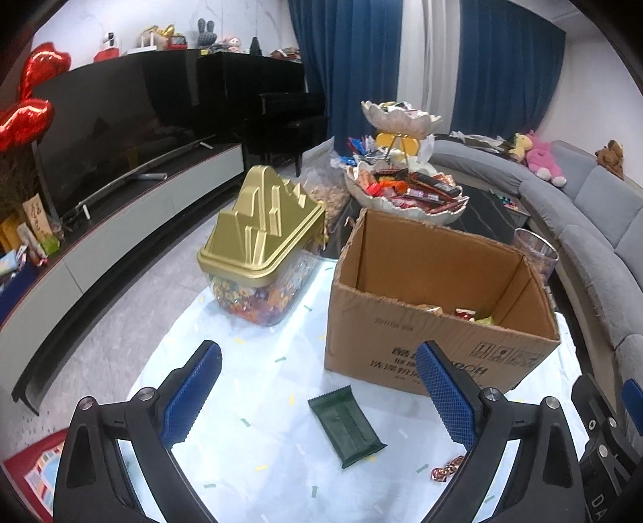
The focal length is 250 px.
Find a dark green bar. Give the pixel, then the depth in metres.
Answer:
[345, 426], 0.231 metres

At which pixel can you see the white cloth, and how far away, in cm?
[249, 402], 25.7 cm

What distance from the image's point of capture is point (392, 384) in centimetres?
26.4

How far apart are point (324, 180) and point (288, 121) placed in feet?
5.35

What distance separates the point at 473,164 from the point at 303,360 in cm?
182.0

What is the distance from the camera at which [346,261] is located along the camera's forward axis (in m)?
0.23

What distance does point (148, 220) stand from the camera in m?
0.97

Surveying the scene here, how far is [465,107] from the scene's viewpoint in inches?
67.29

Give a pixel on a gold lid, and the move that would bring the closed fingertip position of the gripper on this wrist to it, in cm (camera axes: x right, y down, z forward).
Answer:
(265, 225), offset (-6.7, -9.6, 17.6)

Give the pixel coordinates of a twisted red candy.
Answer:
(448,468)

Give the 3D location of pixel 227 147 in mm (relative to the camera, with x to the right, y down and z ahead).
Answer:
(-601, -831, 1397)

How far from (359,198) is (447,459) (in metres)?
0.45

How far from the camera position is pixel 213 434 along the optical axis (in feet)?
0.72

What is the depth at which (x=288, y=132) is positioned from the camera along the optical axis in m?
1.74

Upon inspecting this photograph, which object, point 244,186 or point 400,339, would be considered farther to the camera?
point 244,186

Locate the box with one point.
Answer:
(438, 306)

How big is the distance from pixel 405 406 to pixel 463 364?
99 mm

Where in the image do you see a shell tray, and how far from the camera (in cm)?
(405, 193), 46.3 cm

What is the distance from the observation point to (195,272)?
3.486 feet

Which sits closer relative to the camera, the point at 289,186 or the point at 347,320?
the point at 347,320

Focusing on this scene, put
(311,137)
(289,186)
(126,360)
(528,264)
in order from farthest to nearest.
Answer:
(311,137) > (126,360) > (289,186) > (528,264)

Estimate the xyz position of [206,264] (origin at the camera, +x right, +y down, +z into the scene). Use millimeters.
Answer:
(-147, -12, 301)

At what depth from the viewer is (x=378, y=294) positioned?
1.218ft
